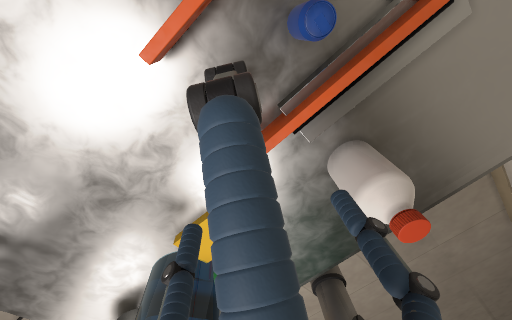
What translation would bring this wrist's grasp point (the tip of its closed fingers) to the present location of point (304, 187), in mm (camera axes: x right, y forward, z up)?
(118, 389, -54)

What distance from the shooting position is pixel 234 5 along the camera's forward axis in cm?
37.2

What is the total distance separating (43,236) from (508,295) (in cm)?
427.7

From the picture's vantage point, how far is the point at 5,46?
1.212ft

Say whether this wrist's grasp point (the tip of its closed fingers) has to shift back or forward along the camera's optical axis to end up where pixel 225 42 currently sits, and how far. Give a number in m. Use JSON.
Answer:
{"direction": "forward", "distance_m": 0.221}

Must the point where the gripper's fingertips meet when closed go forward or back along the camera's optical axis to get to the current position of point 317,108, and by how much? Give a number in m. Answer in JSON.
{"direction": "forward", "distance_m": 0.231}

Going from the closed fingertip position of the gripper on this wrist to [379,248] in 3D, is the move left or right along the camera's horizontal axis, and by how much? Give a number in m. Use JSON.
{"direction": "right", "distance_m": 0.072}

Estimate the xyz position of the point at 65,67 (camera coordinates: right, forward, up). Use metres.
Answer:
(-0.322, 0.392, 0.156)

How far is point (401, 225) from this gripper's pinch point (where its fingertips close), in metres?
0.285

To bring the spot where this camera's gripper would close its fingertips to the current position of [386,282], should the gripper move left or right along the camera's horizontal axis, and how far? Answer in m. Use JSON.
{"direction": "right", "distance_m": 0.069}

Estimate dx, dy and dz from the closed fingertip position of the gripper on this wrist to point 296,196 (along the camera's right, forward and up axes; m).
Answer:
(0.100, 0.400, -0.077)

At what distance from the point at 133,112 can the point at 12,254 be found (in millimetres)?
516

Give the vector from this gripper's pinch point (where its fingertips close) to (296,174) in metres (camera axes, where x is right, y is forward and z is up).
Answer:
(0.095, 0.368, -0.021)

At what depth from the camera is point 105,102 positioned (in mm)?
425

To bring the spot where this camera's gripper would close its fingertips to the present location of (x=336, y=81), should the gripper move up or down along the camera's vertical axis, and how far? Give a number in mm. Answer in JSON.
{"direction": "up", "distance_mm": 145}

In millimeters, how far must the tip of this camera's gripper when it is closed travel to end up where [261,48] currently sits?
312

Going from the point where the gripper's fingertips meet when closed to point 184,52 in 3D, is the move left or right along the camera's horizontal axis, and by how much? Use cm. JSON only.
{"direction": "left", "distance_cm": 12.3}

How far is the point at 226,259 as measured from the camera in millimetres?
41

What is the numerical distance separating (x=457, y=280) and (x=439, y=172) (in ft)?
9.052

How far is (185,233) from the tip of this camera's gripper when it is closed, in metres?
0.071
